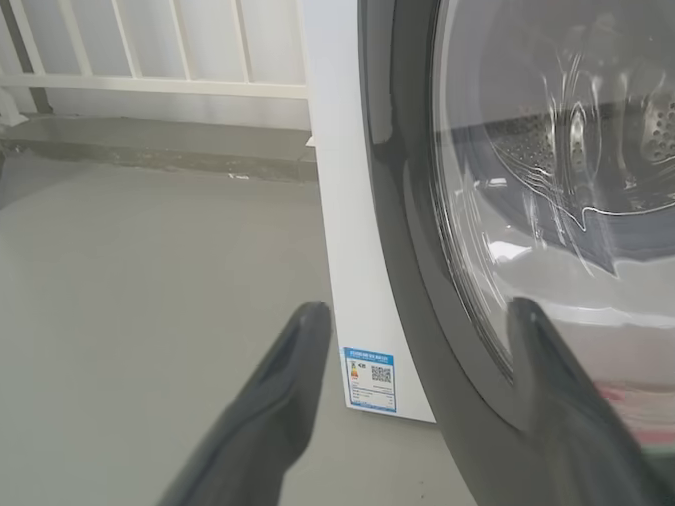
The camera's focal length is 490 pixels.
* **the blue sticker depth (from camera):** 651 millimetres.
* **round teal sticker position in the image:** Can't see any round teal sticker.
